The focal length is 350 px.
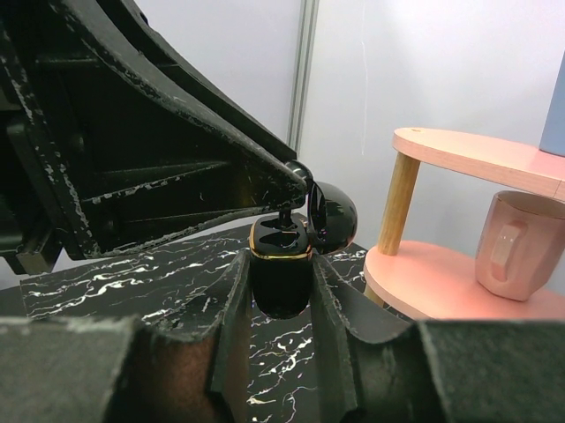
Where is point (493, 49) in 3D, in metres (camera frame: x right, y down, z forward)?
(0.356, -0.284, 0.585)

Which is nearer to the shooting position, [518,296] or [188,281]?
[518,296]

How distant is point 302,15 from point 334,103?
23.4cm

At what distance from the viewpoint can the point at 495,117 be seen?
1.983ft

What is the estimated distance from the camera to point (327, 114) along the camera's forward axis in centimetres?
89.6

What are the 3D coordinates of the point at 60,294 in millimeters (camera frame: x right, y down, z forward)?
(-405, 143, 615)

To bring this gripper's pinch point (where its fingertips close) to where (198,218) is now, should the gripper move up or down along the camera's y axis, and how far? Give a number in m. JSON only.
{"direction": "up", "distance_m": 0.018}

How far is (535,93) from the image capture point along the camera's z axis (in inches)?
21.83

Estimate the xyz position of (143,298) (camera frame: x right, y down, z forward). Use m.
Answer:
(-0.261, 0.152, 0.631)

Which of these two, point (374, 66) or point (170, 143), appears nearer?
point (170, 143)

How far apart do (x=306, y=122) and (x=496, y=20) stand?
1.601 ft

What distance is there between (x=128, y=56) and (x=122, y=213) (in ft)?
0.176

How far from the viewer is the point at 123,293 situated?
63.8cm

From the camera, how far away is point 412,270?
17.14 inches

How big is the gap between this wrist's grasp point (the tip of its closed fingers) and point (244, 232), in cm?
77.2

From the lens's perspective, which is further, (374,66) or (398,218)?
(374,66)

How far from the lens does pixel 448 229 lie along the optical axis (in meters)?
0.717

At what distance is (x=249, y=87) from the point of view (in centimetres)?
84.9

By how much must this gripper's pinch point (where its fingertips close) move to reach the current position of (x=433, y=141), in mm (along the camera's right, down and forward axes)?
(154, -96, 207)

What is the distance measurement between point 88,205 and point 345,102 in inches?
32.03

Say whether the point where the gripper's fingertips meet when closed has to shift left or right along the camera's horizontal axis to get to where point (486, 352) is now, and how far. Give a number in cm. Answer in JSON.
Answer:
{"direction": "right", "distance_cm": 2.0}

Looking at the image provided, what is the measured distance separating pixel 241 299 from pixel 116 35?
3.09 inches

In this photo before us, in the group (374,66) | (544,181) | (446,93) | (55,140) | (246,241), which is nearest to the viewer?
(55,140)

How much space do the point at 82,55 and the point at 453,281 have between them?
44.1 centimetres

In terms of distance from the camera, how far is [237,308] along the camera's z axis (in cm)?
9.0

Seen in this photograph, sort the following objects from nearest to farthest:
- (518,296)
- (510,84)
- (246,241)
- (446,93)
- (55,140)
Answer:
(55,140) < (518,296) < (510,84) < (446,93) < (246,241)

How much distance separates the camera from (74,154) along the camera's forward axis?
0.098 meters
